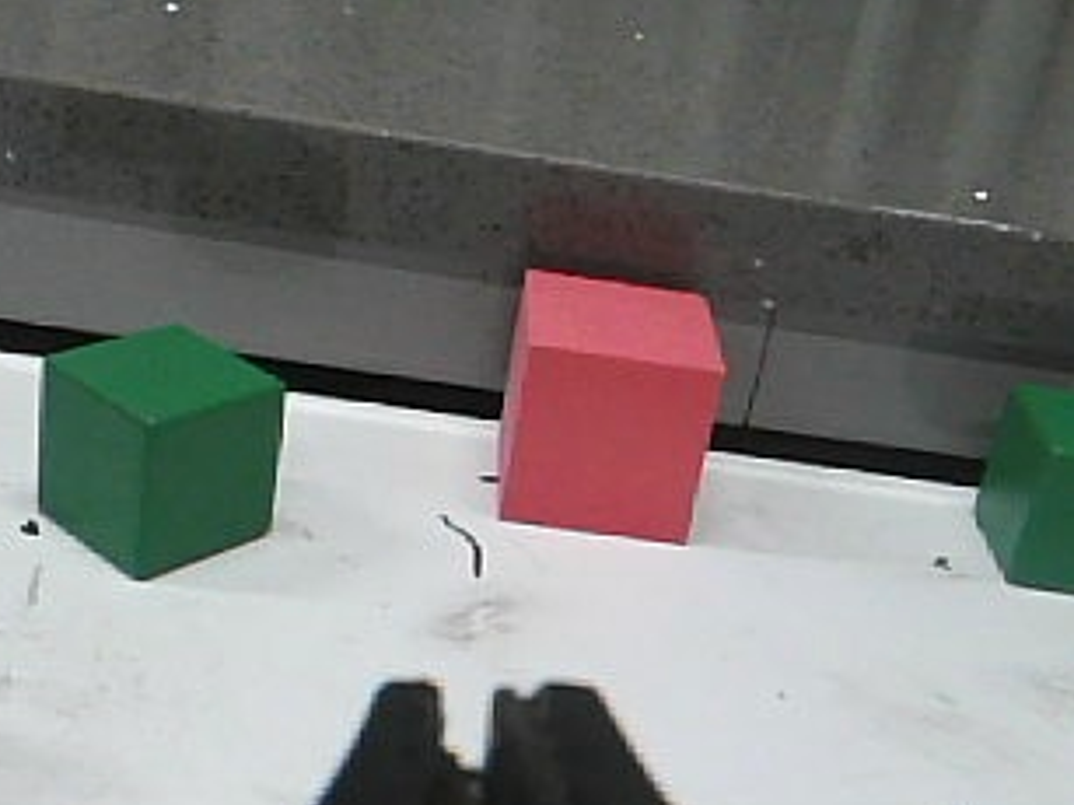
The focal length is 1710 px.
Let's figure out how wide the red cube at column 617, row 362 is. I need it in centimeters. No need to be exact. Answer in a sentence.
=> The real-world width of the red cube at column 617, row 362 is close to 6 centimeters.
Width of the green cube at column 159, row 425 please. I need it in centimeters. No need to be exact. Answer in a sentence.
=> To fit around the green cube at column 159, row 425, the fingers should spread 6 centimeters.
Estimate depth: the green cube at column 159, row 425. I need it in centimeters. No need to be exact. Answer in a sentence.
=> From where the picture was taken, the green cube at column 159, row 425 is about 44 centimeters away.
What's the camera depth reading for the red cube at column 617, row 362 (centimeters)? No need to be exact. Answer in a sentence.
=> In camera coordinates, the red cube at column 617, row 362 has a depth of 50 centimeters.
